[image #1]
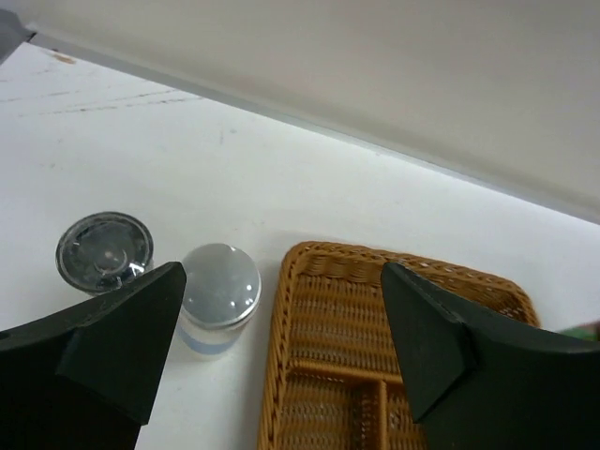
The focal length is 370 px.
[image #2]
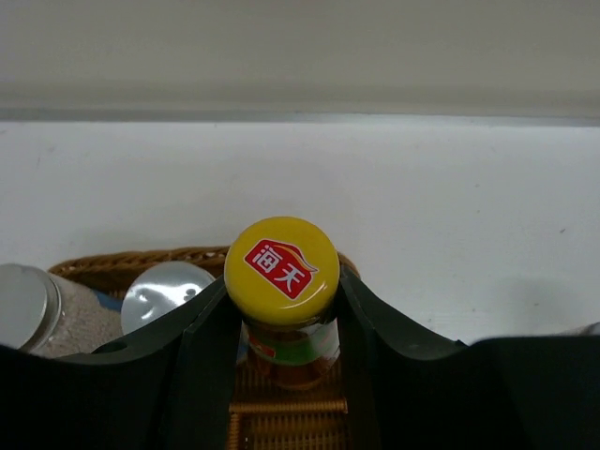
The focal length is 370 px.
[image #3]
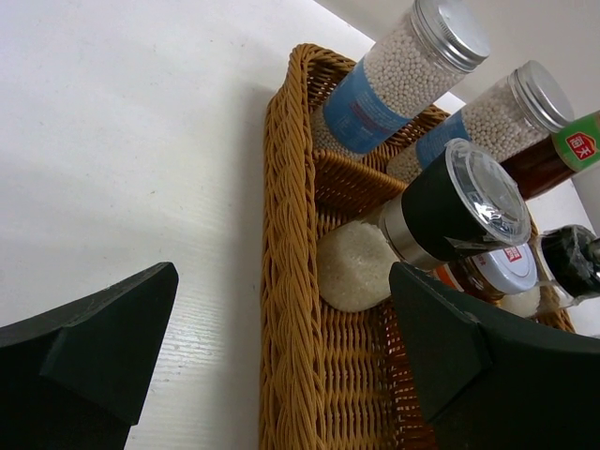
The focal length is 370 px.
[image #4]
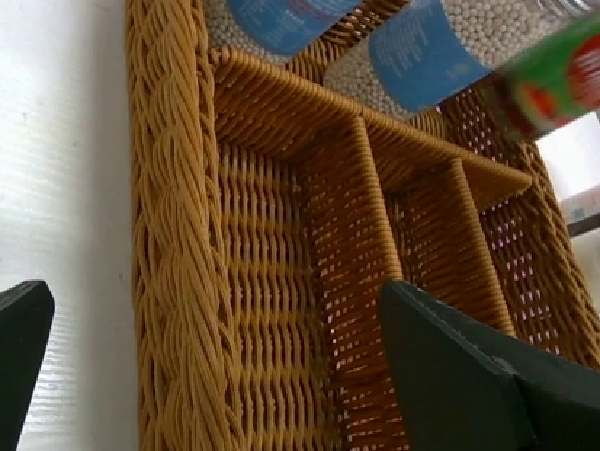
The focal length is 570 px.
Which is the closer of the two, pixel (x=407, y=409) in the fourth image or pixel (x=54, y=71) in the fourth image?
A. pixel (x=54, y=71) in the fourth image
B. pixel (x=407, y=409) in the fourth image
B
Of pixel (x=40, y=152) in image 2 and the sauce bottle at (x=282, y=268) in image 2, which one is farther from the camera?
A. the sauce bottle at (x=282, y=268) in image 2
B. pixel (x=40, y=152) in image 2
B
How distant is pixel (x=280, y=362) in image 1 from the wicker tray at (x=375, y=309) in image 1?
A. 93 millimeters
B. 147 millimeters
B
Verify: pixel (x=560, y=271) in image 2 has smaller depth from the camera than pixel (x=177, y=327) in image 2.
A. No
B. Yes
A
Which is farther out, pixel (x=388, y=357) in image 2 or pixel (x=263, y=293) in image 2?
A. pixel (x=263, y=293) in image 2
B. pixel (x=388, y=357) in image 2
A
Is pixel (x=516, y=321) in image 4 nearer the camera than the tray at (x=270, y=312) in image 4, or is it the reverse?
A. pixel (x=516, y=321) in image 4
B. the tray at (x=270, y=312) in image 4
B
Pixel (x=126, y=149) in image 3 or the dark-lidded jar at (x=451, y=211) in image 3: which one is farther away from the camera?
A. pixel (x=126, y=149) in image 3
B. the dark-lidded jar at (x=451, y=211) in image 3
A
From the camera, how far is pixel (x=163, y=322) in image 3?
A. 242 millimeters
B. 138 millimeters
B
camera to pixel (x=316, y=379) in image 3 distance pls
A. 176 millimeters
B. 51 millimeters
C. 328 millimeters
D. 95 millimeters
A
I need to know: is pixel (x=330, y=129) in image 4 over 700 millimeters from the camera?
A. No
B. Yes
A
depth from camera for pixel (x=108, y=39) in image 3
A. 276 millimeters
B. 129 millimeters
A
